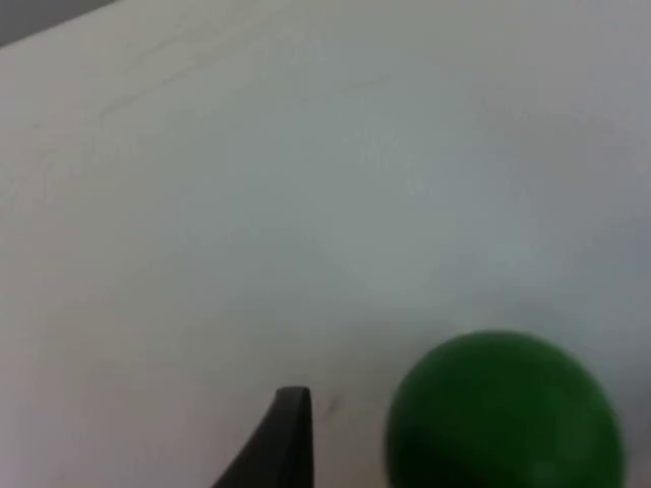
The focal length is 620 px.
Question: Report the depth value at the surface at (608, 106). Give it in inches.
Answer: about 7.3 inches

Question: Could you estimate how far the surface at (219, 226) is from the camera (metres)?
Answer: about 0.164 metres

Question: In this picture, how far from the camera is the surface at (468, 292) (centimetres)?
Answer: about 15.8 centimetres

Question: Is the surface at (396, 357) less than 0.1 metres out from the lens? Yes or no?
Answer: no

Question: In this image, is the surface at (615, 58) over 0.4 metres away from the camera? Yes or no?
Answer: no

